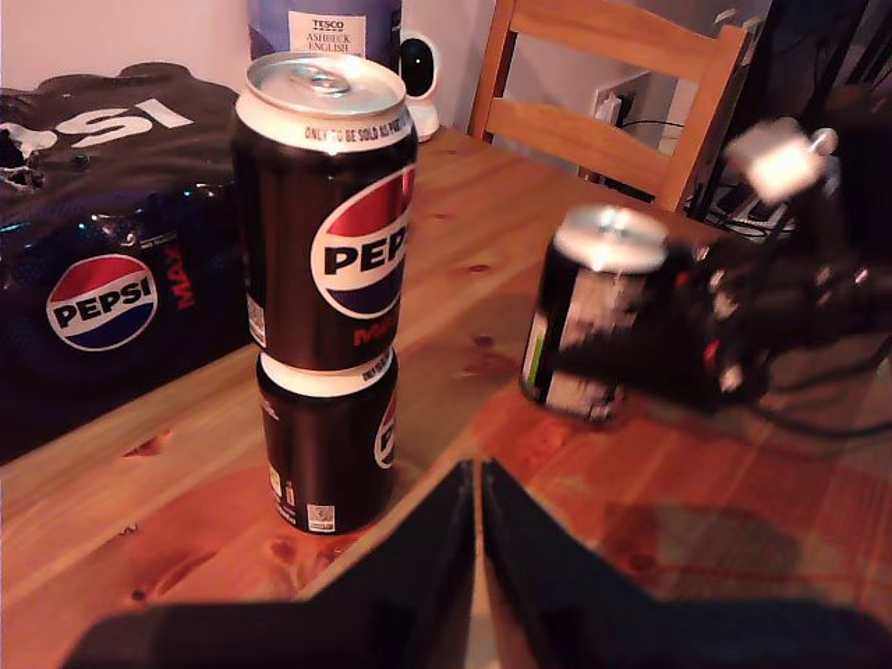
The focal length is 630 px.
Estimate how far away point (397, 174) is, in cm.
22.1
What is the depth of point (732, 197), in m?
1.561
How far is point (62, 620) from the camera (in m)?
0.288
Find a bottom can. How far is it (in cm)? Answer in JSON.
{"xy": [329, 421], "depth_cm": 28.0}
